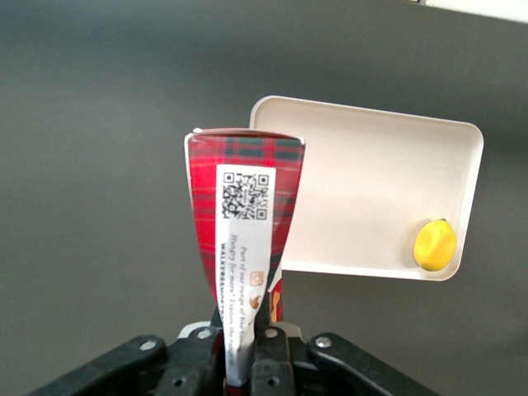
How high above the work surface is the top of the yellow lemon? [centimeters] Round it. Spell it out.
four centimetres
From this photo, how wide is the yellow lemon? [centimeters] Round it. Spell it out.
eight centimetres
